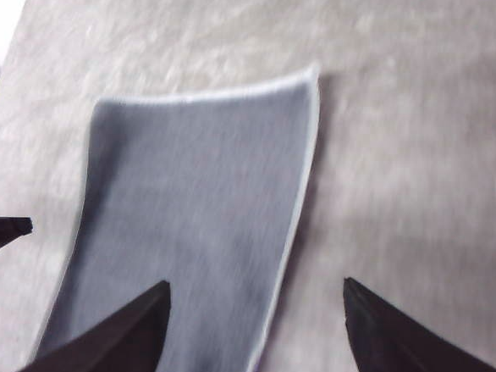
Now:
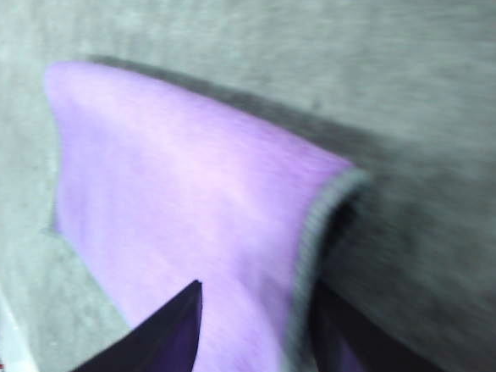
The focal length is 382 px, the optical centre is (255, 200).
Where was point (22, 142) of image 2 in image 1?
[8, 312]
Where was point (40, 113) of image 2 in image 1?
[30, 289]
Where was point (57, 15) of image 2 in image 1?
[59, 214]
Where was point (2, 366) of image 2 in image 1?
out of view
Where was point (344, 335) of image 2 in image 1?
on the gripper
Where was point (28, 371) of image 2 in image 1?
out of view
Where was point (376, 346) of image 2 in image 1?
on the gripper
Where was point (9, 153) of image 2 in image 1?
out of view
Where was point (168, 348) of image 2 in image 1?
on the gripper
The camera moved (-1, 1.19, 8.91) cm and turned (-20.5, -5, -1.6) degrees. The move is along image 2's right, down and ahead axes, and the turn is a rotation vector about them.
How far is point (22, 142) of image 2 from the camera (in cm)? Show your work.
In image 1: (8, 312)
Lens distortion: small
Without the rotation = (8, 312) rotated by (20.5, 5, 1.6) degrees = (59, 164)
Disparity in x = 59 - 22 = 37 px
Pixels from centre = 59 - 255 = -196 px
Depth = (focal length * move right - pixels from centre * move ahead) / disparity = (382 * (-1) - (-196) * 8.91) / 37 = (-382 - (-1746.36)) / 37 = 1364.36 / 37 = 36.9 cm
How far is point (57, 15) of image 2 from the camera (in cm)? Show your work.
In image 1: (59, 214)
Lens distortion: small
Without the rotation = (59, 214) rotated by (20.5, 5, 1.6) degrees = (92, 70)
Disparity in y = 70 - 15 = 55 px
Pixels from centre = 70 - 200 = -130 px
Depth = (focal length * move down - pixels from centre * move ahead) / disparity = (382 * 1.19 - (-130) * 8.91) / 55 = (454.58 - (-1158.3)) / 55 = 1612.88 / 55 = 29.3 cm
